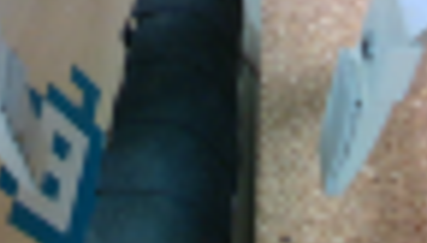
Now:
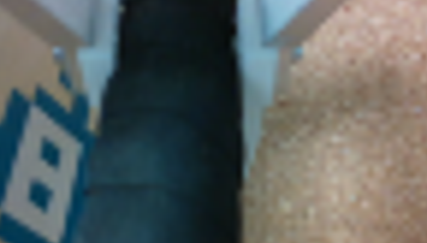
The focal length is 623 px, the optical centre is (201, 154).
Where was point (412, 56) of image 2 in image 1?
out of view
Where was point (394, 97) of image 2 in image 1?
out of view
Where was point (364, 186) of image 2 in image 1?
out of view
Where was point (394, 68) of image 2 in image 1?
out of view
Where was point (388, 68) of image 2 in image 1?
out of view
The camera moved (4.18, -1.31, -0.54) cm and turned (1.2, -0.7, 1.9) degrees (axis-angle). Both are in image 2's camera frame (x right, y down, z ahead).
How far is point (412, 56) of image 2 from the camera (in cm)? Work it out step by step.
Same point in image 1: out of view, so can't triangulate
Estimated depth: about 30.4 cm
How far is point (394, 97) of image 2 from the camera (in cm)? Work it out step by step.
Same point in image 1: out of view, so can't triangulate
Estimated depth: about 29.5 cm
